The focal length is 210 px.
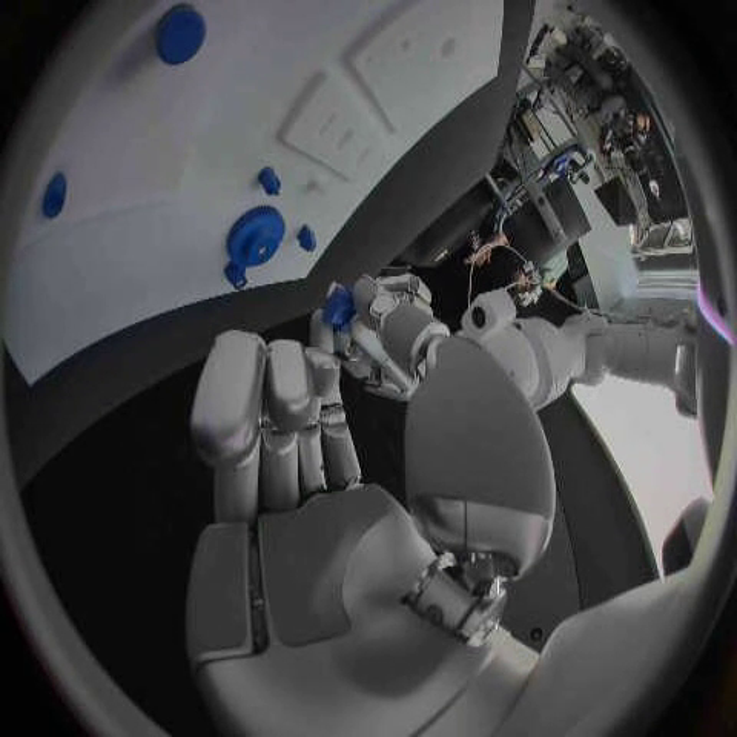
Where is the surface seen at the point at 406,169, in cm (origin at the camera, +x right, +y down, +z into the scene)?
(6.5, -23.8, 25.2)

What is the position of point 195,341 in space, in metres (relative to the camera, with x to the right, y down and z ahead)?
(-0.242, -0.030, 0.241)

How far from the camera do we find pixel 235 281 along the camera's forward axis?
18.4 centimetres

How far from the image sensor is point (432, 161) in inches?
10.40

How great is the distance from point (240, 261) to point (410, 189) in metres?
0.304

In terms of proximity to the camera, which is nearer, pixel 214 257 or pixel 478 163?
pixel 214 257

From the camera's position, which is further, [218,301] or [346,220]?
[346,220]

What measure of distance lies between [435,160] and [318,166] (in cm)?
23.1

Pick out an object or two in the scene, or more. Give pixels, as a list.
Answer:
- blue disc [180, 34]
- white task board [185, 168]

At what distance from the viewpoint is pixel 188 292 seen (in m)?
0.160

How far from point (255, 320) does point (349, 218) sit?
21.7 centimetres

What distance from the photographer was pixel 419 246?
116.6cm

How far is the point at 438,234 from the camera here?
3.686 ft

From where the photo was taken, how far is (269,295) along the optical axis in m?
0.312

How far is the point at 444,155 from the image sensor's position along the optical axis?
26.4 cm

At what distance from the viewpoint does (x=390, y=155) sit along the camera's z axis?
0.647 feet

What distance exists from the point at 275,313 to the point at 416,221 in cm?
39.9

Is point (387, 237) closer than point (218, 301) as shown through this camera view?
No
